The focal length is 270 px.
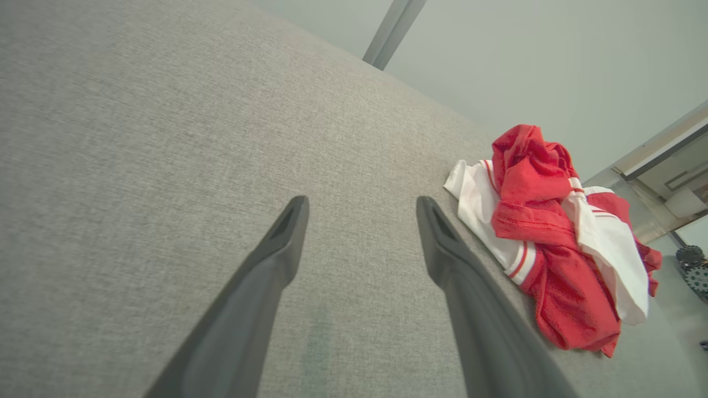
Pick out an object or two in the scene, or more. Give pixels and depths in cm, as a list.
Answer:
- garment (552, 242): 20.8 cm

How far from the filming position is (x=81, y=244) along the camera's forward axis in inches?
4.40

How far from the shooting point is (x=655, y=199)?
9.601 ft

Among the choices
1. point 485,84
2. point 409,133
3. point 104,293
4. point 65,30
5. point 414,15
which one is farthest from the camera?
point 485,84

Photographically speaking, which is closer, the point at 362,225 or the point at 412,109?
the point at 362,225

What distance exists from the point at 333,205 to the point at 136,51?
17.5cm

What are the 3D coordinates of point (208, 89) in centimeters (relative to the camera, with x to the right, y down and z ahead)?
(-10.4, -7.4, 19.3)

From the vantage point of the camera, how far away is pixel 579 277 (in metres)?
0.203

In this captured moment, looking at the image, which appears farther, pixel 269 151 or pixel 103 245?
pixel 269 151

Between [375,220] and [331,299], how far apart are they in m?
0.067

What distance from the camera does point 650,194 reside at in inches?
116.34

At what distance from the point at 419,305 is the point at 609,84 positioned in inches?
38.44

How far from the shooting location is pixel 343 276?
163 millimetres

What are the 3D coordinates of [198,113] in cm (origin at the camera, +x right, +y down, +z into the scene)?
(-10.2, -5.2, 17.6)

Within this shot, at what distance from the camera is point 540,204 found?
0.717 feet

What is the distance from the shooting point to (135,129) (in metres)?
0.150

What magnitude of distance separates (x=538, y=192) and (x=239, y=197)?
0.721 ft

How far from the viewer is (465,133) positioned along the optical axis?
38.8 centimetres
